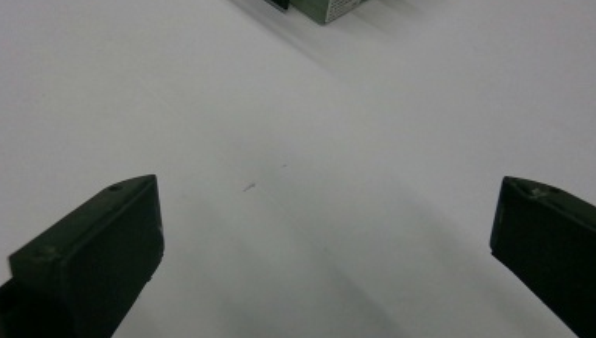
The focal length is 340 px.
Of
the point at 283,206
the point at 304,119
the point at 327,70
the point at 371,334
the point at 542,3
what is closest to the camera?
the point at 371,334

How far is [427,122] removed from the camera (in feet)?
0.59

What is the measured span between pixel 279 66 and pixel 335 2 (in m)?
0.05

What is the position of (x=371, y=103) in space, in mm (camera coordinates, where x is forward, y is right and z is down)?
(184, 40, -36)

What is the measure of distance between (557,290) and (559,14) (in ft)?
0.87

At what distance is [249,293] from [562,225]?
9.9cm

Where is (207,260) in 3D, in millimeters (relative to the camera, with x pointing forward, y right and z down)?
(132, -35, 36)

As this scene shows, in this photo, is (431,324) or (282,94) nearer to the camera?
(431,324)

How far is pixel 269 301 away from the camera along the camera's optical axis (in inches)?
4.99

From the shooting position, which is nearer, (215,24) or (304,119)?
(304,119)

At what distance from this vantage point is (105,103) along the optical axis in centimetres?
16.6

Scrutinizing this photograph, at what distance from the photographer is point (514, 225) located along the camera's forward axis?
8.3cm

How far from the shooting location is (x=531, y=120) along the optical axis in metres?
0.19

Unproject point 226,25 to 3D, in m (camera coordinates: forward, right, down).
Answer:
(0.206, -0.044, -0.088)

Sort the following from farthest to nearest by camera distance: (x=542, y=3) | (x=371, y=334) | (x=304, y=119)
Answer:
1. (x=542, y=3)
2. (x=304, y=119)
3. (x=371, y=334)

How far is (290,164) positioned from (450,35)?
0.15 metres

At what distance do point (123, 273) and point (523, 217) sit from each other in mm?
92

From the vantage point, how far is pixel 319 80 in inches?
7.46

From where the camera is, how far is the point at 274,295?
0.420 ft

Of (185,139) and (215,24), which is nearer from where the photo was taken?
(185,139)

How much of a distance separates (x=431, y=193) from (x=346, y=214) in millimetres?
43

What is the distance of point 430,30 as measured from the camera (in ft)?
0.74

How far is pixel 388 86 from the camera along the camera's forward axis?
0.19 m
